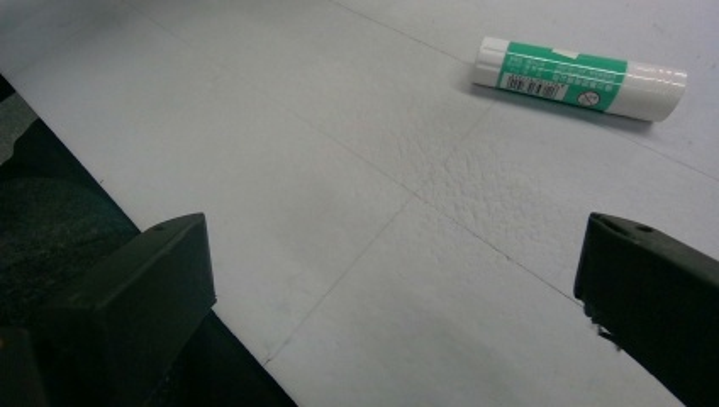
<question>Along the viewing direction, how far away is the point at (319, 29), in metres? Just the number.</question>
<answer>0.260</answer>
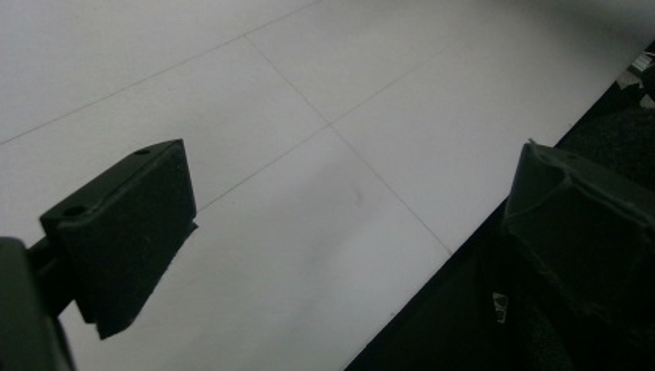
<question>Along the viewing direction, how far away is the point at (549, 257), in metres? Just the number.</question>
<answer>0.077</answer>
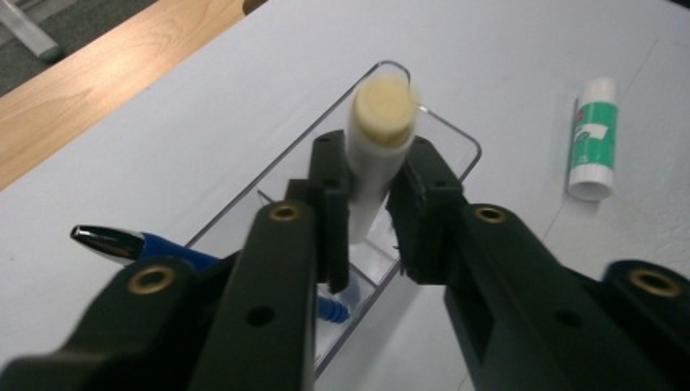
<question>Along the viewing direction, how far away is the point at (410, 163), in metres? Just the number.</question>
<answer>0.093</answer>
